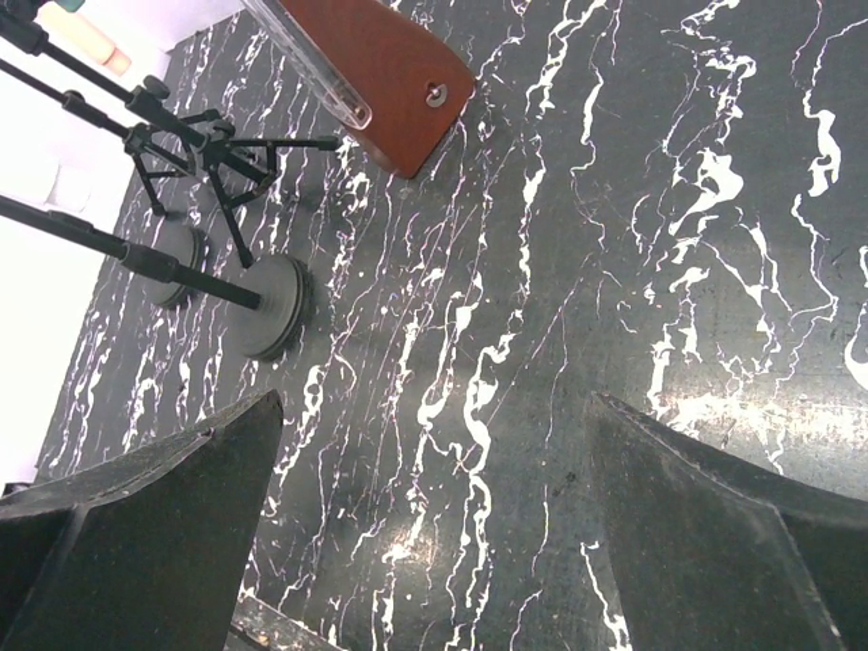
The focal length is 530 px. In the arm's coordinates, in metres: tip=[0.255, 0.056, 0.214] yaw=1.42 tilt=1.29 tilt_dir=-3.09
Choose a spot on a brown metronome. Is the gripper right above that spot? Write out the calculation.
Brown metronome: at (387, 77)
Spot straight below the gripper: (629, 467)
Gap right in the picture ≈ -0.127 m
Gap up in the picture ≈ 0.294 m
Picture right, in the arm's axes = (cos(yaw), sin(yaw)) = (cos(1.42), sin(1.42)) = (0.150, 0.989)
Picture up, in the arm's axes = (-sin(yaw), cos(yaw)) = (-0.989, 0.150)
Move = gap right × picture right + gap up × picture up = -0.127 × (0.150, 0.989) + 0.294 × (-0.989, 0.150) = (-0.310, -0.082) m
Target = tip + move = (0.255, 0.056) + (-0.310, -0.082) = (-0.055, -0.026) m
Distance to move = √((-0.310)² + (-0.082)²) = 0.321 m
Lined up (within 0.02 m)? 0.321 ≥ 0.02, so no
